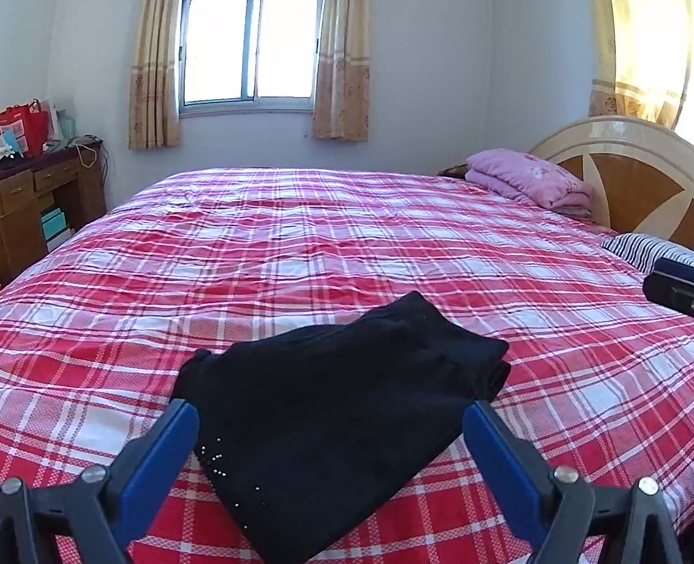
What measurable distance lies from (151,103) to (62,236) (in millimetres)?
1026

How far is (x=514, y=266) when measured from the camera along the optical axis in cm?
59.8

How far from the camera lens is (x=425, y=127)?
2212 mm

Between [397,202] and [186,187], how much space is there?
68.4cm

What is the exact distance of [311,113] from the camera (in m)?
2.087

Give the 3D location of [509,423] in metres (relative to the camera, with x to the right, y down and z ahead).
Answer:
(0.152, 0.127, 0.267)

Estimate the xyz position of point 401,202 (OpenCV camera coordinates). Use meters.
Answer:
(0.163, -0.237, 0.980)

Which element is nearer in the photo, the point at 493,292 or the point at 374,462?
the point at 374,462

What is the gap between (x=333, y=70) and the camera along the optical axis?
1.861 meters

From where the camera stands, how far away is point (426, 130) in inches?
87.52

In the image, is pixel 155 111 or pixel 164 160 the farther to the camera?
pixel 164 160

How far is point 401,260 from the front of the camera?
1.880ft

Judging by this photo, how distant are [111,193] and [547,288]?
2.659 meters

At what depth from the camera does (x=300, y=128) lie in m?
2.119

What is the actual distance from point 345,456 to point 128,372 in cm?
21.6

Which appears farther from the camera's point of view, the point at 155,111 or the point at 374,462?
the point at 155,111

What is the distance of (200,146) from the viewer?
6.728 feet

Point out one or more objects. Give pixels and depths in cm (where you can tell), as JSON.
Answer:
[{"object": "folded pink blanket", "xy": [526, 180], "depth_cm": 123.4}, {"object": "black pants", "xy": [332, 417], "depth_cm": 23.4}, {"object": "red plaid bed", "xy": [339, 252], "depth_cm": 58.4}, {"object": "striped pillow", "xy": [653, 252]}, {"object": "headboard", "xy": [653, 175]}]
